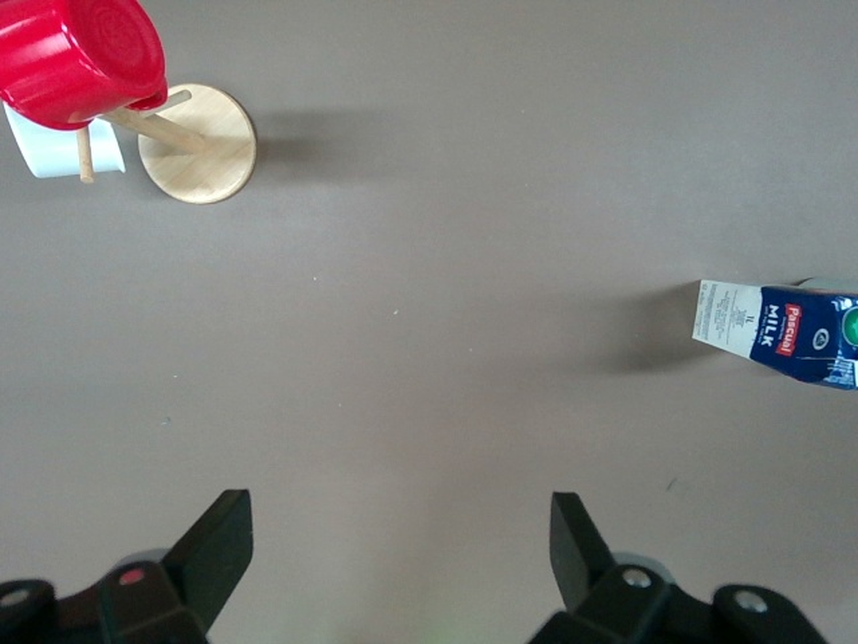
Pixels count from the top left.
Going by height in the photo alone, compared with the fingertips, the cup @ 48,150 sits higher.
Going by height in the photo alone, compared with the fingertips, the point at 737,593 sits lower.
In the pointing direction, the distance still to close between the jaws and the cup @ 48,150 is 10.4 inches.
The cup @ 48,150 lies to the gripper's left.
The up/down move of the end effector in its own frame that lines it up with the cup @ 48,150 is 7.1 inches up.
